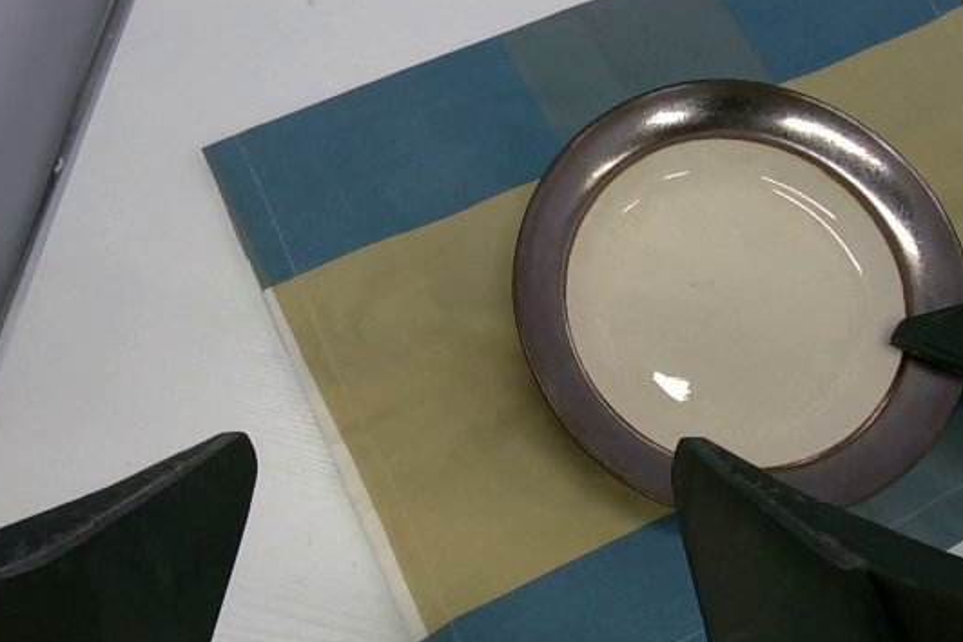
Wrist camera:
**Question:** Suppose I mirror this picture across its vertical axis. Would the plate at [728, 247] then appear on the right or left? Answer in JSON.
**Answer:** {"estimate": "left"}

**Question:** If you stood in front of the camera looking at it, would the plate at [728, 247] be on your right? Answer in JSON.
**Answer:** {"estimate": "no"}

